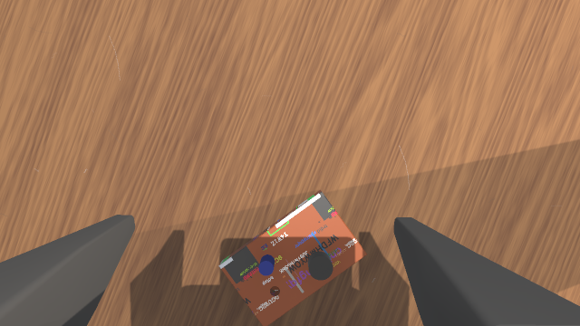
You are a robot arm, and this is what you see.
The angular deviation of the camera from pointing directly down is 1 degree.
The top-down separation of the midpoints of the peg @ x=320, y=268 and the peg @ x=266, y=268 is 3 centimeters.
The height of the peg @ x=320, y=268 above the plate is 1 centimeter.
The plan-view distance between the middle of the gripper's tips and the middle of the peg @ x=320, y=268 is 4 centimeters.
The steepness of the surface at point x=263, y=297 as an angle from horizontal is 0 degrees.
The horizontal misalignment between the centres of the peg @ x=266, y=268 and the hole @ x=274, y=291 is 2 centimeters.
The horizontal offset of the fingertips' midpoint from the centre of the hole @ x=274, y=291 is 5 centimeters.
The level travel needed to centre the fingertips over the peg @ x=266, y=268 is 3 centimeters.
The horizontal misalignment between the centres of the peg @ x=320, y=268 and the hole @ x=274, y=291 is 3 centimeters.
